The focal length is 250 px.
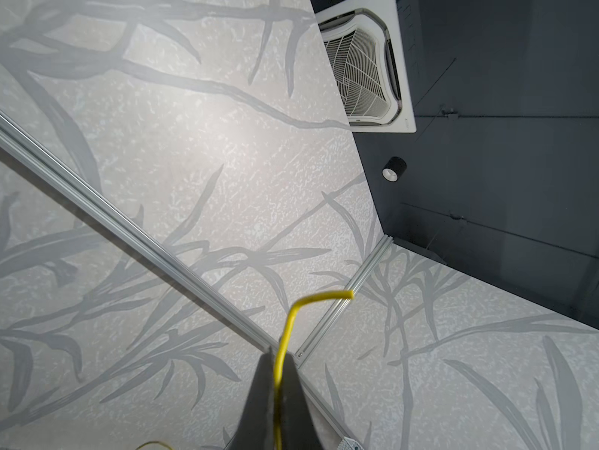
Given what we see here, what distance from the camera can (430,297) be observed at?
85.1 centimetres

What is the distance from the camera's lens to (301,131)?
0.620 m

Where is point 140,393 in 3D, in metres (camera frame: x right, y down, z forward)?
(-0.362, 0.357, 0.544)

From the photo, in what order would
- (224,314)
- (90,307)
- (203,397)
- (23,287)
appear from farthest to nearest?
1. (203,397)
2. (224,314)
3. (90,307)
4. (23,287)

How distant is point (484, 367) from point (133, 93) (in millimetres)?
966

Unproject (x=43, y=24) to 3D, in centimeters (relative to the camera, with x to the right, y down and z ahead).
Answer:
(-33.4, -24.4, 29.8)

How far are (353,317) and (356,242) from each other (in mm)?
244

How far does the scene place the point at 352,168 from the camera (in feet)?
2.574

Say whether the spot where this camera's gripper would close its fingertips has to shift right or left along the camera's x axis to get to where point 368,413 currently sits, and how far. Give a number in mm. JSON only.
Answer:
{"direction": "right", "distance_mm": 198}

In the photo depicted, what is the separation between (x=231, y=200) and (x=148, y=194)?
0.556 ft

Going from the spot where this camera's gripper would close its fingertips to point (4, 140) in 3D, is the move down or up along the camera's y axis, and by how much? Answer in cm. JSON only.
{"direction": "up", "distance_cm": 14.9}

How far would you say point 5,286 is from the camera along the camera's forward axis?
1.130 feet

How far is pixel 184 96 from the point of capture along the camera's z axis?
433 millimetres

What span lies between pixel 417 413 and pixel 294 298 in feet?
1.372

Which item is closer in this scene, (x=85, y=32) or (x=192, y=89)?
(x=85, y=32)

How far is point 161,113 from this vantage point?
416 millimetres

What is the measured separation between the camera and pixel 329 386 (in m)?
0.808

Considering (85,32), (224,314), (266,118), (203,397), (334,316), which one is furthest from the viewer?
(334,316)

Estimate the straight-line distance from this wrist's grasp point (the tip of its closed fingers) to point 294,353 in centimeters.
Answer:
86.0

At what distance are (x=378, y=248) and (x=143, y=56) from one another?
897 mm

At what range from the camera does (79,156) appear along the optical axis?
1.180 feet

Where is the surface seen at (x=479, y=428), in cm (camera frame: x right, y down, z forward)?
(41.7, 44.5, 63.3)

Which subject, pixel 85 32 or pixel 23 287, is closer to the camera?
pixel 85 32

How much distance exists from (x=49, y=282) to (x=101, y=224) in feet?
0.382

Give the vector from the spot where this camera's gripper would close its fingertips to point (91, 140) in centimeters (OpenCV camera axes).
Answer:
(-31.5, -17.4, 27.0)

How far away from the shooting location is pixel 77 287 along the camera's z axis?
40.7 centimetres

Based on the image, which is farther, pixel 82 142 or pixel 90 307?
pixel 90 307
